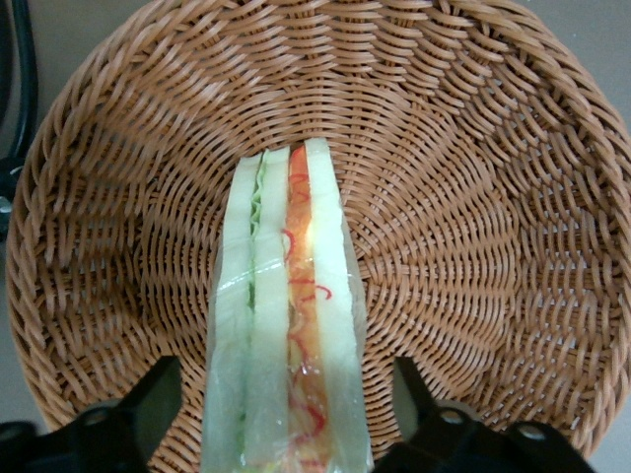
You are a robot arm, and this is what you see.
**Question:** Which would be closer to the fingertips, the sandwich located at (286, 316) or the reddish-brown wicker basket located at (474, 197)?
**Answer:** sandwich

